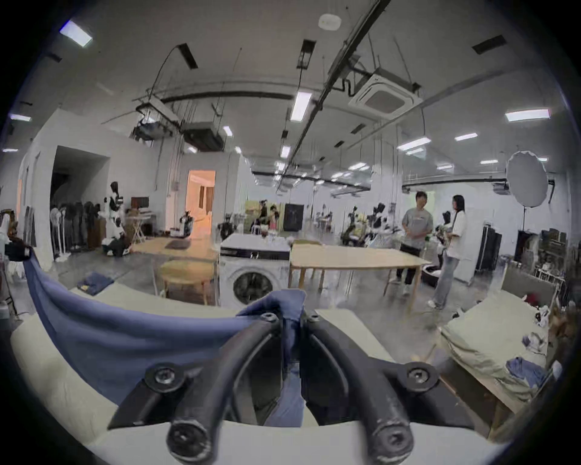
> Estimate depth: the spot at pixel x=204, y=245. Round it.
1.66 metres
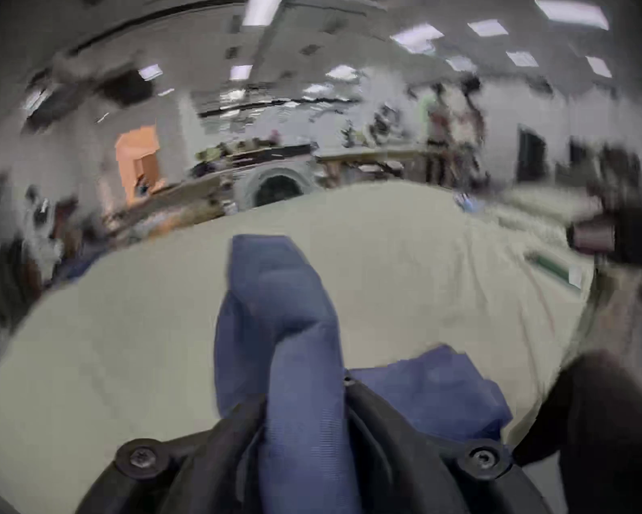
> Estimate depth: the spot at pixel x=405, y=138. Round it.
4.13 metres
